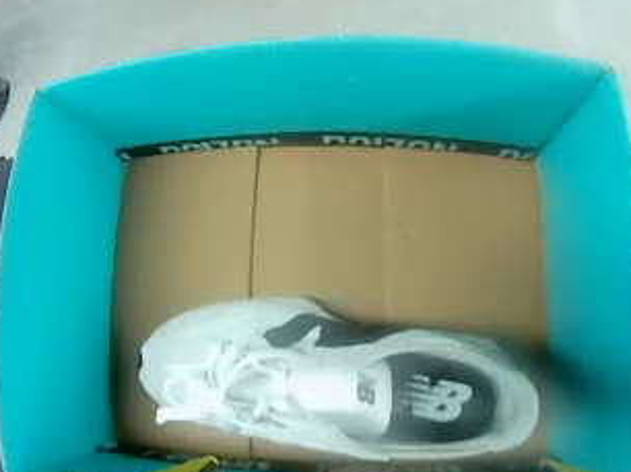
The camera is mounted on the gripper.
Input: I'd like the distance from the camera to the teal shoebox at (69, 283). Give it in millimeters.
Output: Along the camera's viewing axis, the teal shoebox at (69, 283) is 314 millimeters out.
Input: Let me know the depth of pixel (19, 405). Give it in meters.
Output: In camera coordinates, pixel (19, 405) has a depth of 0.235 meters.
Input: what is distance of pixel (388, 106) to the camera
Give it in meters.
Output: Pixel (388, 106) lies at roughly 0.310 meters from the camera.
